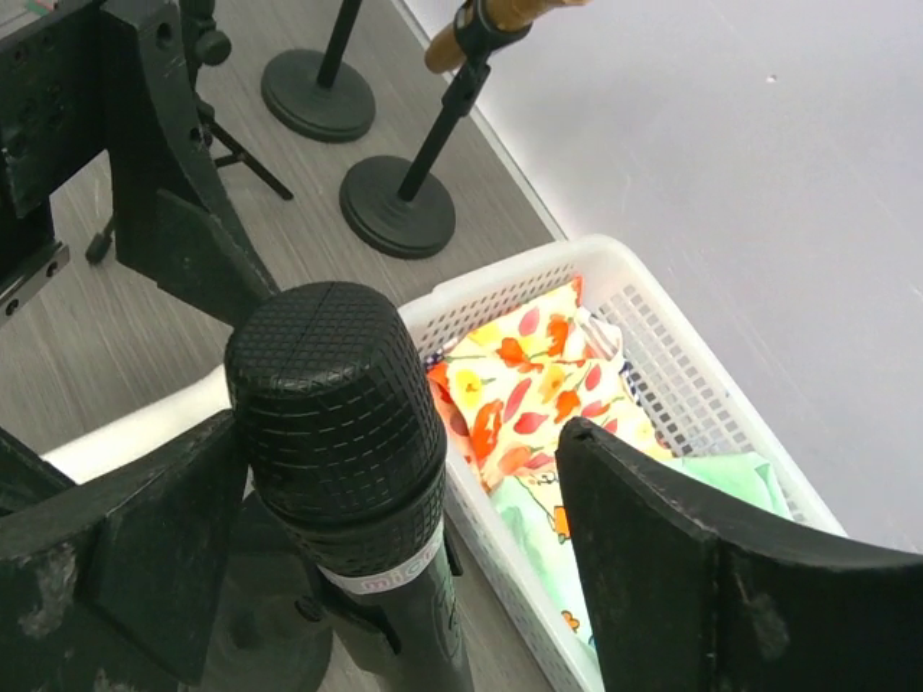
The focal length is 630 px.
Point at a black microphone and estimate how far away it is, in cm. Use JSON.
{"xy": [338, 426], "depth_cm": 11.6}
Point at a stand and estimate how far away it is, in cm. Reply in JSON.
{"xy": [316, 92], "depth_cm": 59.4}
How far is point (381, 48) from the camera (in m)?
0.689
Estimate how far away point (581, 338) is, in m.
0.526
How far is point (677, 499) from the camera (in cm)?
9.2
